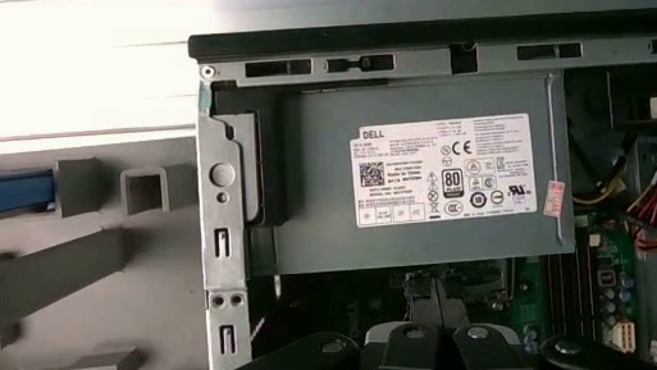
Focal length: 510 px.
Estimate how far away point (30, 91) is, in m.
0.369
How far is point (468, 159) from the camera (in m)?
0.217
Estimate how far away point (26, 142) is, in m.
0.367
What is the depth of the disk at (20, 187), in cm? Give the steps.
Actual span ≈ 2.3 cm
Edge pixels: (19, 173), (24, 211)
Span in the image = √((24 - 19)² + (211 - 173)²) = 38 px
Depth = focal length × actual span / span in the image = 510 × 2.3 / 38 = 30.9 cm
